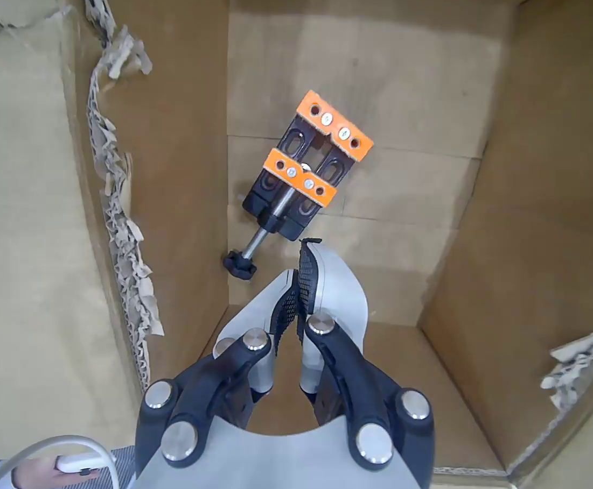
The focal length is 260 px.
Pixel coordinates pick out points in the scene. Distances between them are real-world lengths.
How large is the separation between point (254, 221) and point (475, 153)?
20.5 centimetres

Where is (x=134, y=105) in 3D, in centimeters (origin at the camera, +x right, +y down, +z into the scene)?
(-6.8, -5.7, 10.4)

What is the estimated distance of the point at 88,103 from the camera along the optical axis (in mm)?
82

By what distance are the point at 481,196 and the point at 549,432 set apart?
0.573 ft

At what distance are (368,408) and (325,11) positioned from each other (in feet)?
0.827

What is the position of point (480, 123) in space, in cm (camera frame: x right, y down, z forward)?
(15.0, -9.7, 21.8)

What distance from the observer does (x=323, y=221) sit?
10.13 inches

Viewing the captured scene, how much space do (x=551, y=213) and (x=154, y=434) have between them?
23.5cm

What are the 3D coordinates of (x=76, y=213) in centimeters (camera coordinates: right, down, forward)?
(-8.1, -1.1, 9.1)

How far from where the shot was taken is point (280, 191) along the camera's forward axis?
219mm

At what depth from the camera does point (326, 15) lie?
195 mm

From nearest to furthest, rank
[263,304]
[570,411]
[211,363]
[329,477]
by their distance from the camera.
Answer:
[329,477], [211,363], [263,304], [570,411]

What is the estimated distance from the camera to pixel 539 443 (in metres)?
0.152

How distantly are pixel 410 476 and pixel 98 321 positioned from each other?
12.2 cm

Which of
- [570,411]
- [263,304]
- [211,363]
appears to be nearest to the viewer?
[211,363]

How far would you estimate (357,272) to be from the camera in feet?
0.897

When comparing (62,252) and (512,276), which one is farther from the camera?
(512,276)

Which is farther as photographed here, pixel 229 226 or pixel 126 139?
pixel 229 226

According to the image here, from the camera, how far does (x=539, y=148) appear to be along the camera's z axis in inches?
6.96

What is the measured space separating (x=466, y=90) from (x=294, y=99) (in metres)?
0.138

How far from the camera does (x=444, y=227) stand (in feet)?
0.823

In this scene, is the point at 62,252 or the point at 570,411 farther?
the point at 570,411

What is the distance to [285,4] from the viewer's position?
0.193m
